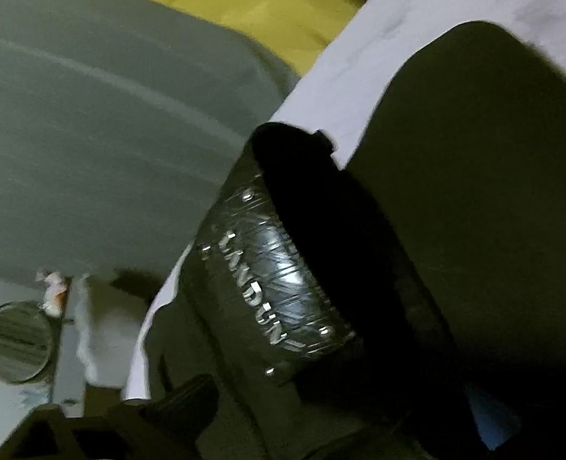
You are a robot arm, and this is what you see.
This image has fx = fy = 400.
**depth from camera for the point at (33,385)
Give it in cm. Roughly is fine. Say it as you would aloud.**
One hundred ninety-two centimetres

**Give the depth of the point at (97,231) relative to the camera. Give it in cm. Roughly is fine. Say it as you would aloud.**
One hundred sixty-seven centimetres

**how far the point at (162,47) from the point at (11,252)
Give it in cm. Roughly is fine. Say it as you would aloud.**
One hundred fifty-five centimetres

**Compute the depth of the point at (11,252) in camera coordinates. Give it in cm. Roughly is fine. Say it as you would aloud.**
One hundred eighty-two centimetres

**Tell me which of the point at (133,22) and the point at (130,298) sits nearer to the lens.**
The point at (133,22)

